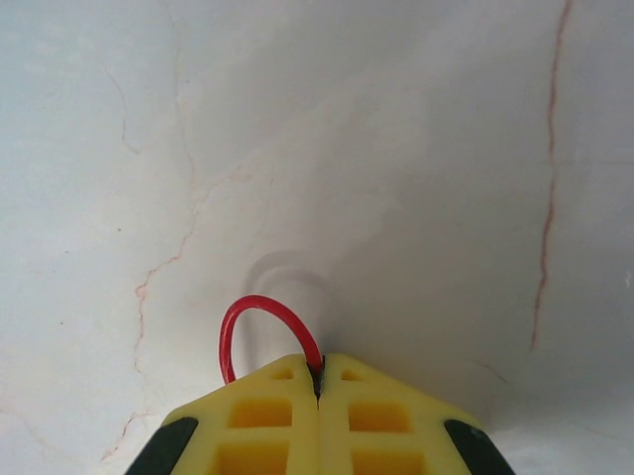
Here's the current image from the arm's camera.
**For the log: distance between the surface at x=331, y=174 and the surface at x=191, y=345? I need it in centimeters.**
Somewhere around 6.7 cm.

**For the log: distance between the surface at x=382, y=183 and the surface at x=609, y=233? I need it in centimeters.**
Somewhere around 4.0 cm.

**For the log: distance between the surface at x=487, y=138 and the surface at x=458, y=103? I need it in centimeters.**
Somewhere around 0.8 cm.

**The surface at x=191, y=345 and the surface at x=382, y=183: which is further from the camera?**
That's the surface at x=191, y=345.

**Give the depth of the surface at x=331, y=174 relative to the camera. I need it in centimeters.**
8.3 cm or so.

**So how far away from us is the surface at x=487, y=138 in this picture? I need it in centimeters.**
6.9 cm from the camera.

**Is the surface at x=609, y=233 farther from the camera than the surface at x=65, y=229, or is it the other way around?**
The farther one is the surface at x=65, y=229.

